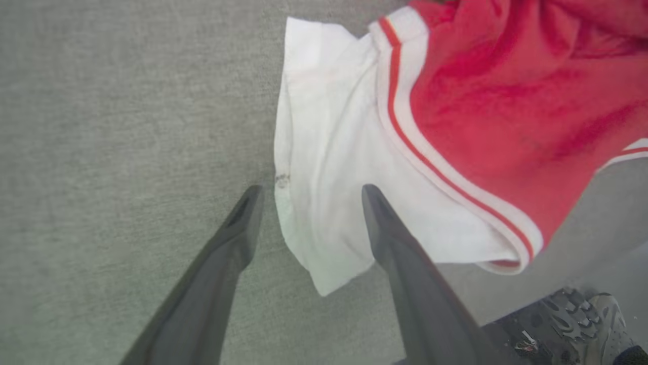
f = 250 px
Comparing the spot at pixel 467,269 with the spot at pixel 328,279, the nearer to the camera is the spot at pixel 328,279.
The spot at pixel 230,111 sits 11.9 cm from the camera.
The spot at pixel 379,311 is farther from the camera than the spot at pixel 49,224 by 3.8 cm.
